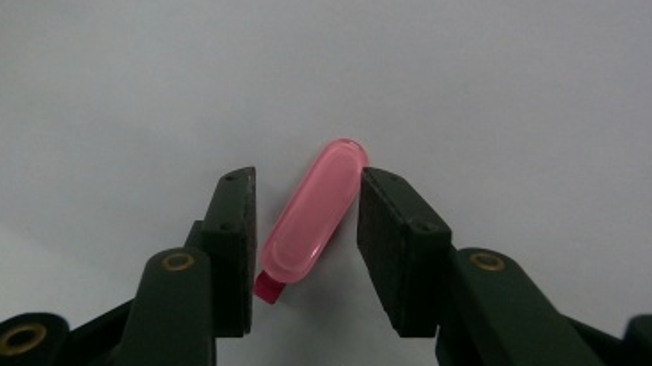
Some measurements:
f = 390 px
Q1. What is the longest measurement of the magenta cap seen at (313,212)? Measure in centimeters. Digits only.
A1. 5.4

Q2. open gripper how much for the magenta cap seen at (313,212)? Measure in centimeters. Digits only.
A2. 1.5

